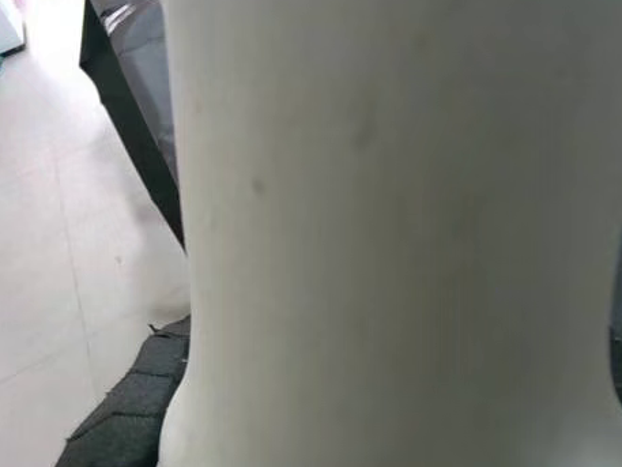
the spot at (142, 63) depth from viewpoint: 53.2 cm
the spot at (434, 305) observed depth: 5.5 cm
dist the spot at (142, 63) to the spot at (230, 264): 51.9 cm
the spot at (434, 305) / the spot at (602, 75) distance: 2.7 cm
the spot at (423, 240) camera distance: 5.4 cm
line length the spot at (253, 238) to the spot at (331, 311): 1.1 cm
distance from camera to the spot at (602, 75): 5.3 cm
